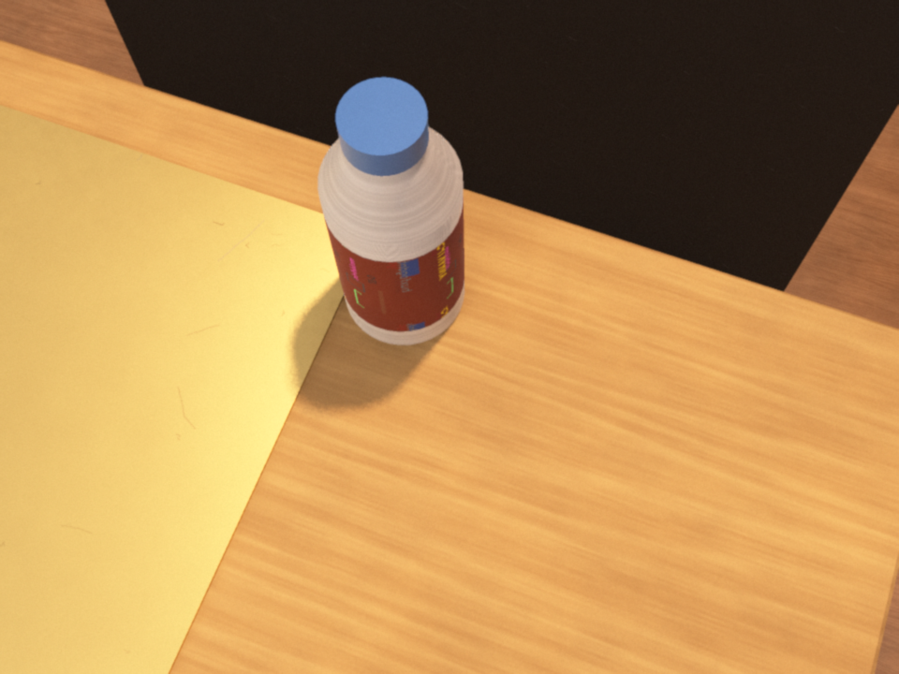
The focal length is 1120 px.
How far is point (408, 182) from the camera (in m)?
0.377
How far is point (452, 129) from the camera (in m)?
1.165
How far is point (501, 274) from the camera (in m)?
0.493
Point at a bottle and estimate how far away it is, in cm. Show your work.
Location: (394, 213)
Edge pixels: (323, 213), (462, 209)
Apparent size = √((462 − 323)² + (213 − 209)²) = 139 px
Physical size ≈ 5.0 cm
Depth = focal length × physical size / apparent size = 1120 × 5.0 / 139 = 40.3 cm
